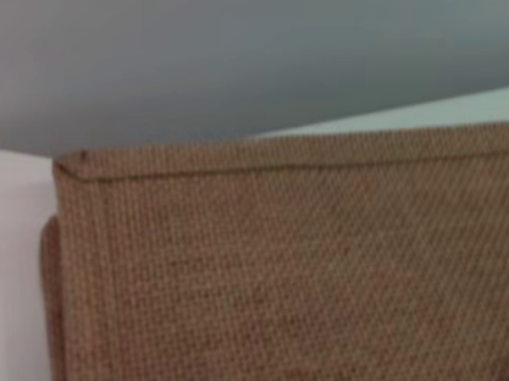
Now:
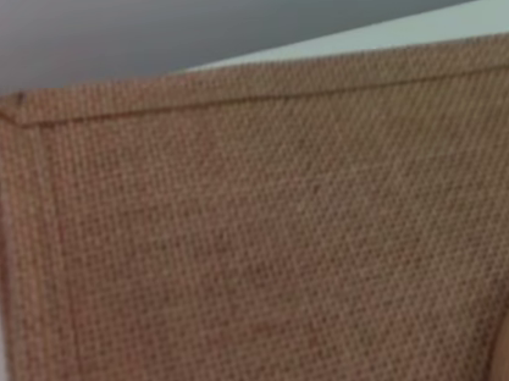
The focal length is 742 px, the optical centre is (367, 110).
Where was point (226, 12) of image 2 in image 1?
[260, 97]
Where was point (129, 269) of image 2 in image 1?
[175, 313]
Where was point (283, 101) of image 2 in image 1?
[318, 171]
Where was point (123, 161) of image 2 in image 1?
[172, 217]
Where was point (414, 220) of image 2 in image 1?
[437, 283]
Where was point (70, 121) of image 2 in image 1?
[126, 178]
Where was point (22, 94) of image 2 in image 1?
[84, 152]
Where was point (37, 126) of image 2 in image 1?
[96, 181]
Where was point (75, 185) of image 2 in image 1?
[128, 235]
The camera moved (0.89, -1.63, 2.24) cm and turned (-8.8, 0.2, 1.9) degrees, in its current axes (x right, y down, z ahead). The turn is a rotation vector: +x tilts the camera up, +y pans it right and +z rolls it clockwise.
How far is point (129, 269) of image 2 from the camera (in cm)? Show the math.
Same point in image 1: (175, 313)
Lens distortion: small
With the camera's turn undone = (175, 313) rotated by (8.8, -0.2, -1.9) degrees = (183, 201)
Shift in y = 201 − 269 = -68 px
Pixels from centre = 201 − 110 = 91 px
Depth = (focal length × move down − pixels from centre × move ahead) ÷ shift = (742 × (-1.63) − 91 × 2.24) ÷ (-68) = (-1209.46 − 203.84) ÷ (-68) = -1413.3 ÷ (-68) = 20.8 cm
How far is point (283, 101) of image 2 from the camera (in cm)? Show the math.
Same point in image 1: (318, 171)
Lens distortion: small
With the camera's turn undone = (318, 171) rotated by (8.8, -0.2, -1.9) degrees = (316, 58)
Shift in y = 58 − 101 = -43 px
Pixels from centre = 58 − 110 = -52 px
Depth = (focal length × move down − pixels from centre × move ahead) ÷ shift = (742 × (-1.63) − (-52) × 2.24) ÷ (-43) = (-1209.46 − (-116.48)) ÷ (-43) = -1092.98 ÷ (-43) = 25.4 cm
